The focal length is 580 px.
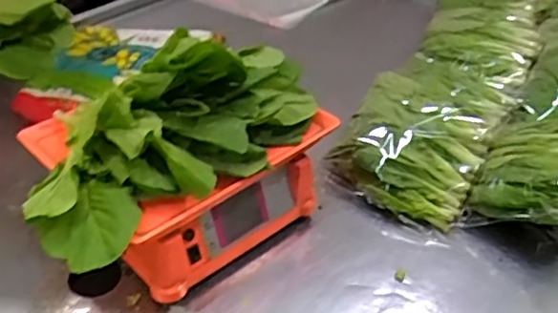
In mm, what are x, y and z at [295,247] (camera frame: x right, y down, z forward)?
(20, 109, 700)

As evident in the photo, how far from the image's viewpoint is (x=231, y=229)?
25.77 inches

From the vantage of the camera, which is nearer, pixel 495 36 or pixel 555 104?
pixel 555 104

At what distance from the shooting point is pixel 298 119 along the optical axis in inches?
26.83

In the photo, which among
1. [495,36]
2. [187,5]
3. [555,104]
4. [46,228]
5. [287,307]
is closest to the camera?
[46,228]

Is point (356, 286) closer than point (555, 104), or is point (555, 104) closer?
point (356, 286)

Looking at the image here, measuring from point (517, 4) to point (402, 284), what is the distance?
0.57 meters

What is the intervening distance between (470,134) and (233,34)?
20.75 inches

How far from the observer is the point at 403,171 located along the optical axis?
2.405 ft

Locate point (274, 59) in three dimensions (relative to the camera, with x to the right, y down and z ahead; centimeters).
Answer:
(-0.5, -12.1, 72.9)

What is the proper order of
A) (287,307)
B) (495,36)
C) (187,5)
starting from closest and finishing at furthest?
(287,307) → (495,36) → (187,5)

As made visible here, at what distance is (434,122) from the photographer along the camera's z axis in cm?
74.7

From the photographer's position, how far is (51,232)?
554mm

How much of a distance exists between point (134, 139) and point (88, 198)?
0.08 metres

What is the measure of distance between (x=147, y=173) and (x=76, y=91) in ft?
1.34

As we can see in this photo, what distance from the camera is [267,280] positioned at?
0.66m

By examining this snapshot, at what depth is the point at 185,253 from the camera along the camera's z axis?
60.6 cm

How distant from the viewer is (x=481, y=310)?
0.64 meters

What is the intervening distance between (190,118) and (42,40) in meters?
0.28

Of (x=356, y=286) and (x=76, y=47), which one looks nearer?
(x=356, y=286)

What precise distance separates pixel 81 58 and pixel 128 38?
0.301 feet

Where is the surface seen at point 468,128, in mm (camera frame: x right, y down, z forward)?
(243, -36, 747)

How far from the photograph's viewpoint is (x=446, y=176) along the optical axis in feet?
2.39
